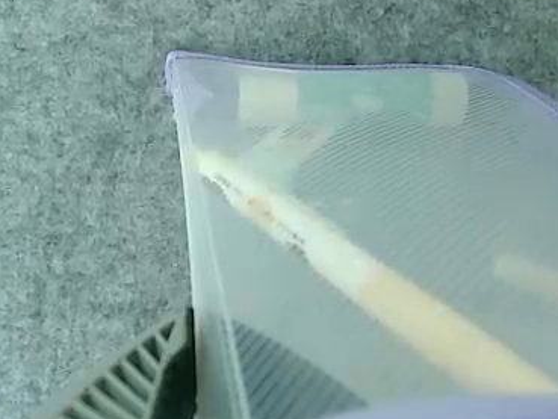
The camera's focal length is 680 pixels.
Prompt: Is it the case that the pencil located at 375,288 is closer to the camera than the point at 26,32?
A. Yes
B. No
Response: A. Yes

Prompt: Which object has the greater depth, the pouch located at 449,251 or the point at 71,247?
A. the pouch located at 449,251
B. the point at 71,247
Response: B. the point at 71,247

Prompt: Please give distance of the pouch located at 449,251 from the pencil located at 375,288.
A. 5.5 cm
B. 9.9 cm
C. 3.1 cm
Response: C. 3.1 cm

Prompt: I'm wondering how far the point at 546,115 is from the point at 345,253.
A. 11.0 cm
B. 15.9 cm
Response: A. 11.0 cm

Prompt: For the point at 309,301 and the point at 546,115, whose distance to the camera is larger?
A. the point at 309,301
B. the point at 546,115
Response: B. the point at 546,115

